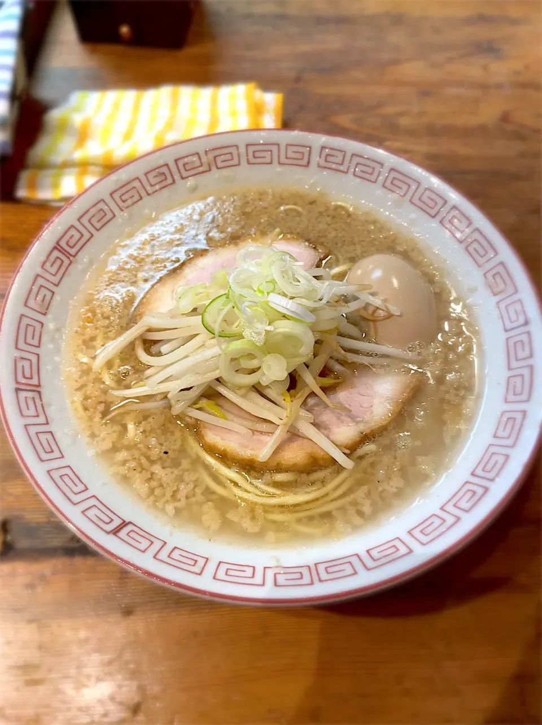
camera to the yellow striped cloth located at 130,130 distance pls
32.6 centimeters
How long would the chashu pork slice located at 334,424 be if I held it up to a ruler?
8.2 centimeters
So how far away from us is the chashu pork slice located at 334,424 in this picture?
24.3 centimeters
